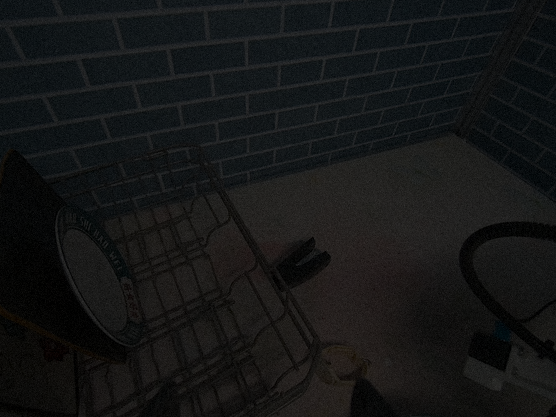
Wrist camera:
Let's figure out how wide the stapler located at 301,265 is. Edge to edge, the stapler located at 301,265 spans 4.9 cm.
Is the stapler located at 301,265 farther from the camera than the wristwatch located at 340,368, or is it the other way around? Of the stapler located at 301,265 and the wristwatch located at 340,368, the camera is farther from the stapler.
